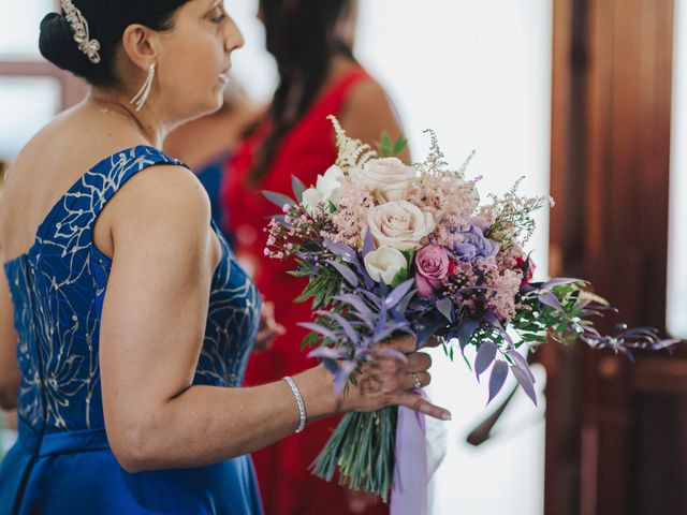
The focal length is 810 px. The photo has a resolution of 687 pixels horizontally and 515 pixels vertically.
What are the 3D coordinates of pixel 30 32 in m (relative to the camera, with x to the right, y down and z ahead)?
(-1.07, -0.77, 2.79)

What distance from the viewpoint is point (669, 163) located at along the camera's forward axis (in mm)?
2469

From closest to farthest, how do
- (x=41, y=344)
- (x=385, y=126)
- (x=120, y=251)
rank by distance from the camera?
1. (x=120, y=251)
2. (x=41, y=344)
3. (x=385, y=126)

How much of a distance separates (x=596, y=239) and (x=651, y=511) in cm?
87

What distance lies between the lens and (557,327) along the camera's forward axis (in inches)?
48.0

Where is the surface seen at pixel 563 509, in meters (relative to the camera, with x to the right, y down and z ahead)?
(0.70, 0.80, 2.59)

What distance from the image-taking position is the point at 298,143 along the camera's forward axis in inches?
101

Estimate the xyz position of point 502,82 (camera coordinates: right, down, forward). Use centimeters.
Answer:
(52, -57, 264)

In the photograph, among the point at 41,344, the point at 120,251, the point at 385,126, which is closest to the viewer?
the point at 120,251

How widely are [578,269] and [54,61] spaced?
1.67 m

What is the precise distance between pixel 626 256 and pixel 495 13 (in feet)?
2.91

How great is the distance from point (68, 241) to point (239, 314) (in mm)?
322

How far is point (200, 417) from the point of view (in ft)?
3.72

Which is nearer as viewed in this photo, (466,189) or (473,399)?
(466,189)

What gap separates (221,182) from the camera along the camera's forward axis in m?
2.89

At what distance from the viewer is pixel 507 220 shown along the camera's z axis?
1249mm

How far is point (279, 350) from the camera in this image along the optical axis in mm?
2465

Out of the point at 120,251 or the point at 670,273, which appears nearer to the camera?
the point at 120,251

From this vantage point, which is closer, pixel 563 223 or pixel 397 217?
pixel 397 217

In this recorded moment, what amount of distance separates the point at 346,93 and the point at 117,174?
1410 mm

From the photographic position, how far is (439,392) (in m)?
2.71

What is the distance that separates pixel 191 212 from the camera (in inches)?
45.8

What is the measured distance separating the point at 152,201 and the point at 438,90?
5.57 feet
